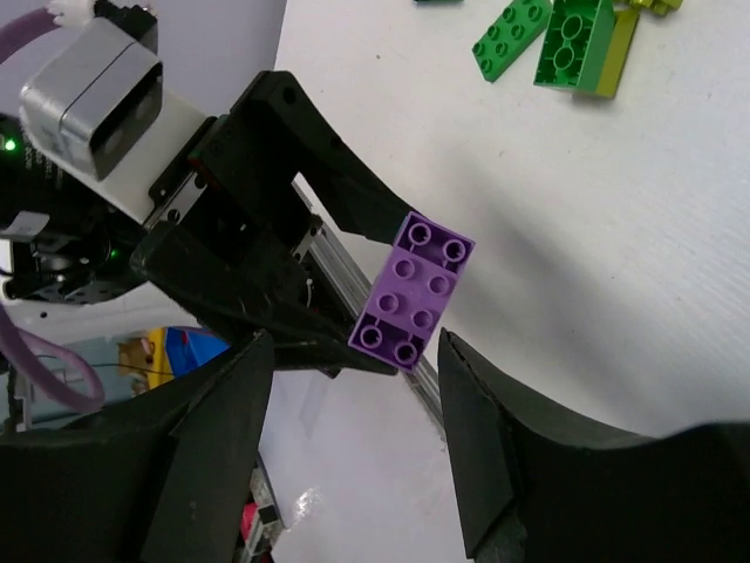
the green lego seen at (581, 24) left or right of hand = right
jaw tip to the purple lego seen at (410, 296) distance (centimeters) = 5.3
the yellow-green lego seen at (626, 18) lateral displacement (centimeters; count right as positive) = +14.8
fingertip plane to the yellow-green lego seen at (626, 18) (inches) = 8.0
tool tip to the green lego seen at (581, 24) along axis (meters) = 0.193
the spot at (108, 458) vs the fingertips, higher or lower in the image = lower
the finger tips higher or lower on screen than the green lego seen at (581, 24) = lower
